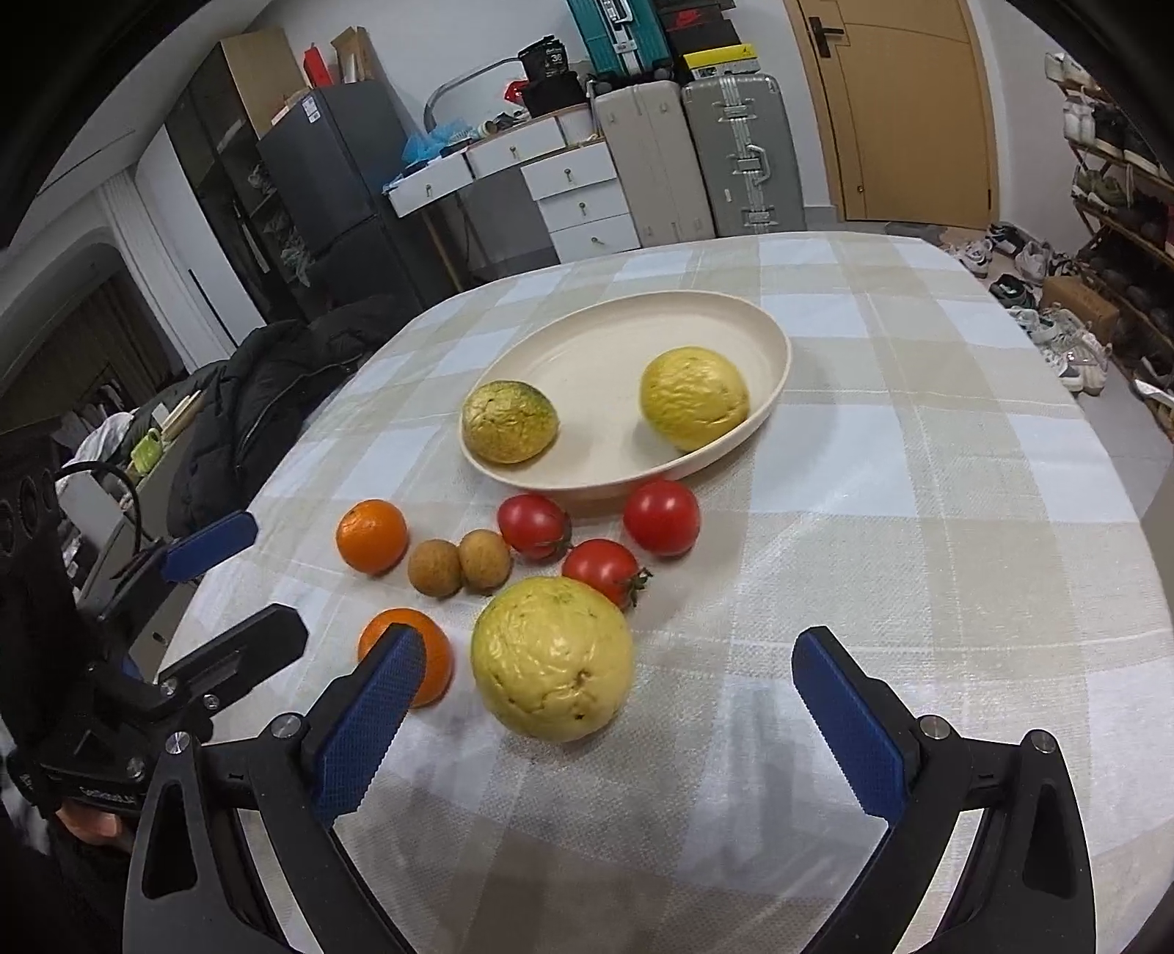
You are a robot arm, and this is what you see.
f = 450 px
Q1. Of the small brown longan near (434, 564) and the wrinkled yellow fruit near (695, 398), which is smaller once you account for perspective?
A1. the small brown longan

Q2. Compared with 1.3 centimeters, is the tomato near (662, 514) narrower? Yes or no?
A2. no

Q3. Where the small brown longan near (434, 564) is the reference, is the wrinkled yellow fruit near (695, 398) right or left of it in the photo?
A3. right

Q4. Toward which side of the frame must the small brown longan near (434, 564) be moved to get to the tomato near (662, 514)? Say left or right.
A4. right

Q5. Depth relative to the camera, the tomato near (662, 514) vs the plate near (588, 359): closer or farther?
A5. closer

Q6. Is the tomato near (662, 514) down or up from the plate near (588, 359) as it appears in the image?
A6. down

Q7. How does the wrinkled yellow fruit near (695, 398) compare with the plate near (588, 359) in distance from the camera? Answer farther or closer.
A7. closer

